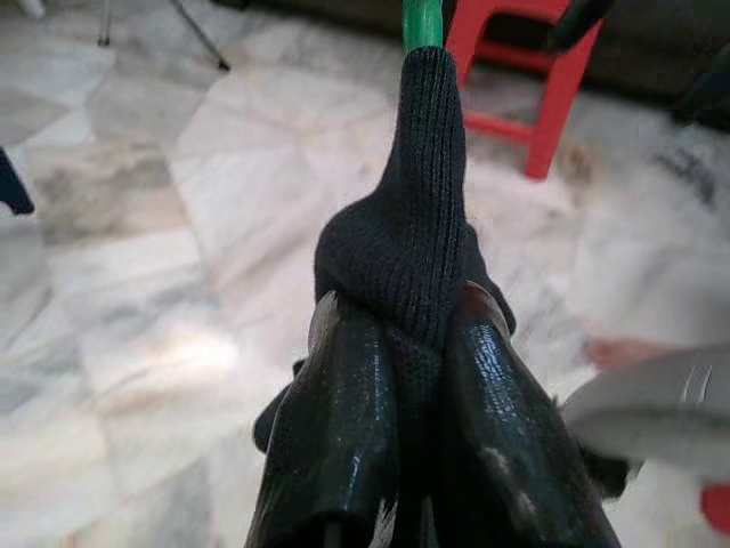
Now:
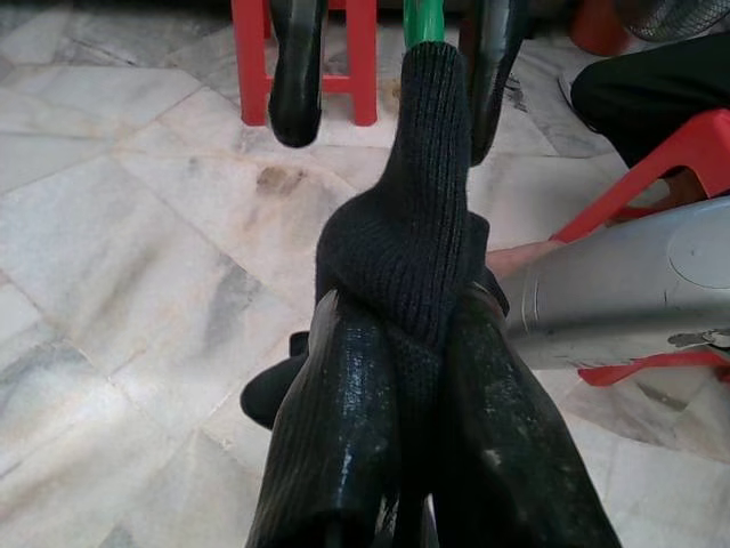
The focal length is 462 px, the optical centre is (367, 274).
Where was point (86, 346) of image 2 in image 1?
[226, 296]
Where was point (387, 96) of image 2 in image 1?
[564, 157]
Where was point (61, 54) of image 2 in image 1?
[287, 57]
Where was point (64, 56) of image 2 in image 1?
[289, 59]
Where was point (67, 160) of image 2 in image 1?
[264, 141]
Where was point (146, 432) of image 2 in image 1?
[249, 387]
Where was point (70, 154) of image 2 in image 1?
[267, 137]
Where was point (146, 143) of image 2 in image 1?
[330, 143]
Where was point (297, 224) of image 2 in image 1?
hidden
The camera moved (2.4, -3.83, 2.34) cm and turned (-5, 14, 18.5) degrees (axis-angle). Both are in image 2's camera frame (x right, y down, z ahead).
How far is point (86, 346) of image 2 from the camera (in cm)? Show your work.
In image 1: (226, 296)
Lens distortion: small
Without the rotation = (226, 296) rotated by (5, -14, -18.5) degrees = (103, 324)
Disparity in y = 324 - 346 = -22 px
Pixels from centre = 324 - 274 = 50 px
Depth = (focal length × move down - pixels from centre × move ahead) / disparity = (462 × (-3.83) - 50 × 2.34) / (-22) = (-1769.46 - 117) / (-22) = -1886.46 / (-22) = 85.7 cm
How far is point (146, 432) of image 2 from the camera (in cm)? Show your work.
In image 1: (249, 387)
Lens distortion: small
Without the rotation = (249, 387) rotated by (5, -14, -18.5) degrees = (165, 406)
Disparity in y = 406 - 432 = -26 px
Pixels from centre = 406 - 274 = 132 px
Depth = (focal length × move down - pixels from centre × move ahead) / disparity = (462 × (-3.83) - 132 × 2.34) / (-26) = (-1769.46 - 308.88) / (-26) = -2078.34 / (-26) = 79.9 cm
